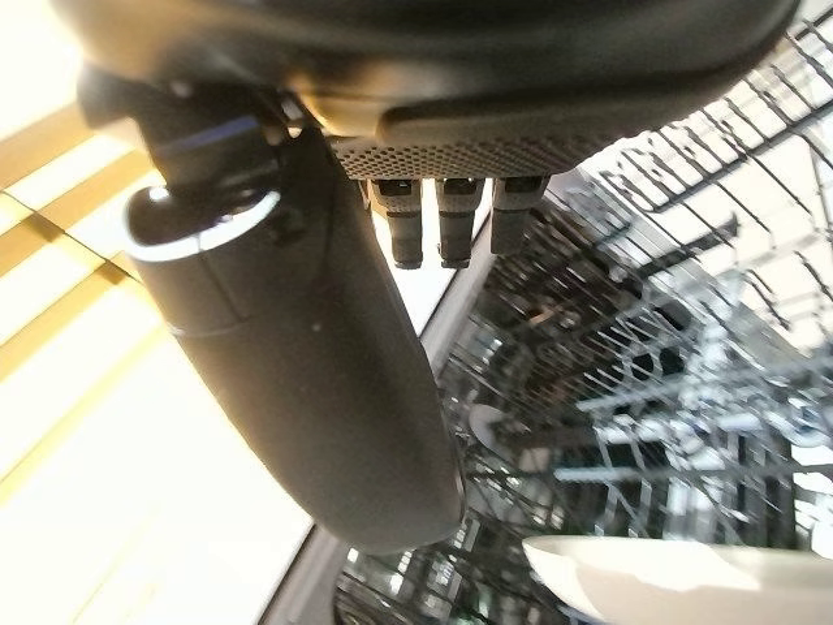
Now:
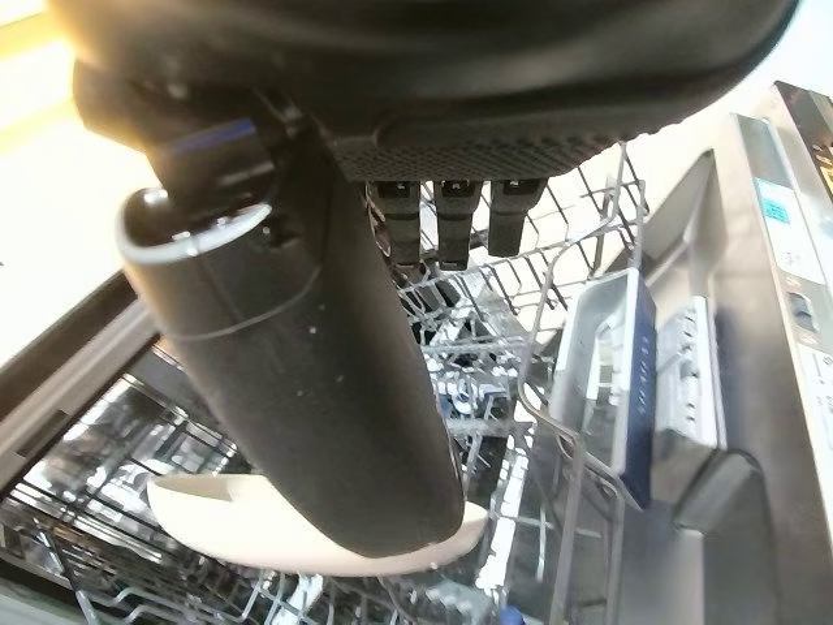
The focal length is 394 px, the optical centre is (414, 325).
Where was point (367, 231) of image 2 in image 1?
on the gripper
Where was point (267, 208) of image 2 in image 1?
moved
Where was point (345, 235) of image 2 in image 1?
on the gripper
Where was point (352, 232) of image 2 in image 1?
on the gripper
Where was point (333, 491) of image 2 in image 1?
on the gripper
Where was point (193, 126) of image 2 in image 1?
on the gripper
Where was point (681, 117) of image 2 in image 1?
on the gripper
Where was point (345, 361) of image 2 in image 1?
on the gripper
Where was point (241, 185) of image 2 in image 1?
on the gripper
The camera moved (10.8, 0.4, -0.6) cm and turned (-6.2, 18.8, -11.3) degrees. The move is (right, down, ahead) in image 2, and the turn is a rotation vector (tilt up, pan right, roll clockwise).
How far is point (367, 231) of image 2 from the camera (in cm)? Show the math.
Match in image 1: it moves with the camera, so can't triangulate
Depth by eye ~ 6.5 cm
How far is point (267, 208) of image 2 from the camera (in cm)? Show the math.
Match in image 1: it moved, so can't triangulate
Depth by eye ~ 5.0 cm
